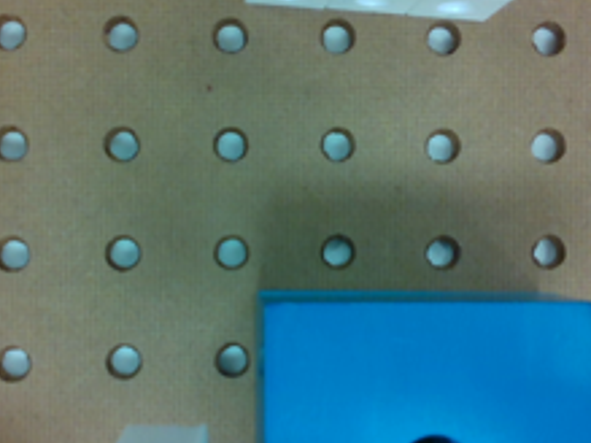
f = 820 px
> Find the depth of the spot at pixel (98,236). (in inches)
Approximately 7.5 in.
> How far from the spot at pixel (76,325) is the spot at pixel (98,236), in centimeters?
It's about 2.1 cm.
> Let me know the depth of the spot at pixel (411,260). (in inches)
Close to 7.9 in.
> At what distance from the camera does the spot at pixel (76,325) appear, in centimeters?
It's roughly 19.0 cm from the lens.
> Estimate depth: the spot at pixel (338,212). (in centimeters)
I'd say 19.8 cm.
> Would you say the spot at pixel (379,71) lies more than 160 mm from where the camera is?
yep
